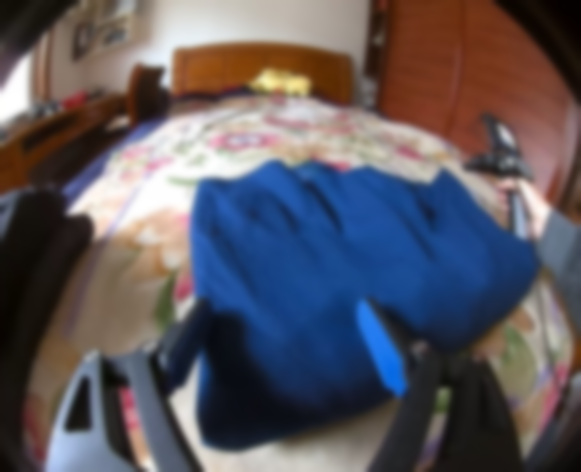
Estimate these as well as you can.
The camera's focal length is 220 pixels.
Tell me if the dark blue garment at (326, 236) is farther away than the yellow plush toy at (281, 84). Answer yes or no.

No.

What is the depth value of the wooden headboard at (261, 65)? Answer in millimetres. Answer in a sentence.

The wooden headboard at (261, 65) is at a depth of 1162 mm.

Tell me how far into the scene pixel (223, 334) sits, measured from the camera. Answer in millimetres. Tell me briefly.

Looking through the camera, pixel (223, 334) is about 102 mm away.

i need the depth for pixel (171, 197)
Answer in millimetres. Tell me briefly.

The camera sees pixel (171, 197) at a depth of 276 mm.

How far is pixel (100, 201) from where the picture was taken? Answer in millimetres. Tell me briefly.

The range from the camera to pixel (100, 201) is 266 mm.

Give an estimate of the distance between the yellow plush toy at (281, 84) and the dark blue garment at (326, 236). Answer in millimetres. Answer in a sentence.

The Euclidean distance from the yellow plush toy at (281, 84) to the dark blue garment at (326, 236) measures 1360 mm.

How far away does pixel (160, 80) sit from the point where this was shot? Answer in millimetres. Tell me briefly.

The camera sees pixel (160, 80) at a depth of 829 mm.

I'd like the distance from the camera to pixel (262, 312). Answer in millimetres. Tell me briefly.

The z-distance from the camera to pixel (262, 312) is 111 mm.

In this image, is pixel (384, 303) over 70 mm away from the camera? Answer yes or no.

Yes.

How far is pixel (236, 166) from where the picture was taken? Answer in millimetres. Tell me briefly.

From the lens, pixel (236, 166) is about 364 mm away.

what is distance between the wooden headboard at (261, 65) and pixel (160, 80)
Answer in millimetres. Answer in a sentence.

The distance from the wooden headboard at (261, 65) to pixel (160, 80) is 697 mm.

